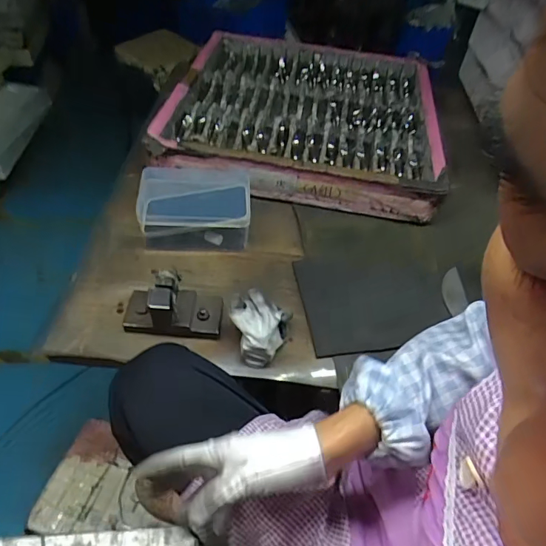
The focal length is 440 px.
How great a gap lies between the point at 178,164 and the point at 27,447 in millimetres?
1166

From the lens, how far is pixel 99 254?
0.702 metres

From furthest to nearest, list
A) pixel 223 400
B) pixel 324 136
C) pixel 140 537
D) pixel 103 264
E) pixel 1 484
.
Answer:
pixel 1 484 → pixel 324 136 → pixel 103 264 → pixel 223 400 → pixel 140 537

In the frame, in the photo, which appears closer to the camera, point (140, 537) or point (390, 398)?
point (390, 398)

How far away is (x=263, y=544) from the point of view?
43.6 cm

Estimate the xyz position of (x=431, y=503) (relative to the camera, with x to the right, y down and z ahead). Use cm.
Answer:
(11.4, 16.5, 31.2)

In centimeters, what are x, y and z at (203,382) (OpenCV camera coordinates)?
(-7.9, 12.5, 49.7)

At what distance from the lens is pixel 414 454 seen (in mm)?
366

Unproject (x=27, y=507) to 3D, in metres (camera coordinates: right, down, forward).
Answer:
(-0.783, 0.748, 1.393)

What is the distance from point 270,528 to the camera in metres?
0.435

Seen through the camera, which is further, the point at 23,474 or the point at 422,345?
the point at 23,474

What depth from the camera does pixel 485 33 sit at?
108.9 cm

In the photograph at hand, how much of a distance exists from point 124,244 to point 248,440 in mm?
466

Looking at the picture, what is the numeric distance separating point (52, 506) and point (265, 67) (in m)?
1.149

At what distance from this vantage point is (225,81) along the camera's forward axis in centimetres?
105.8

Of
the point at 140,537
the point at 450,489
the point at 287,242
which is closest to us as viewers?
the point at 450,489

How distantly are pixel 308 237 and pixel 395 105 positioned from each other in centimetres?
48.0

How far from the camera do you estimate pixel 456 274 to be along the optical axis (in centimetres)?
74.8

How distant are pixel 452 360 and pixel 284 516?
22.8 cm

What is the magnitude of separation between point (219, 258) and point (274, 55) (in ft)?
2.570

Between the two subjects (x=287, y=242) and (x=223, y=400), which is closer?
(x=223, y=400)

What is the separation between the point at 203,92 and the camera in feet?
3.384

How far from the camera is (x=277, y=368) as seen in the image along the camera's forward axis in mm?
609
